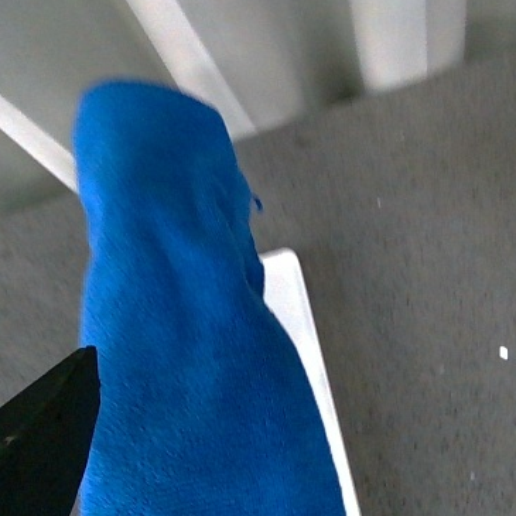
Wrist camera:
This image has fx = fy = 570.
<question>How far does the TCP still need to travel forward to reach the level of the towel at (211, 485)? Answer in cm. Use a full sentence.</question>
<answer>In the gripper's forward direction, the gap from the tips to the towel at (211, 485) measures 6.8 cm.</answer>
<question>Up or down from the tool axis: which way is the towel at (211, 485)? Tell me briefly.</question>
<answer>Go down.</answer>
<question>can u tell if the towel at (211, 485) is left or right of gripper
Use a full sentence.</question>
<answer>Aligning the TCP with the towel at (211, 485) requires a shift to the left.</answer>
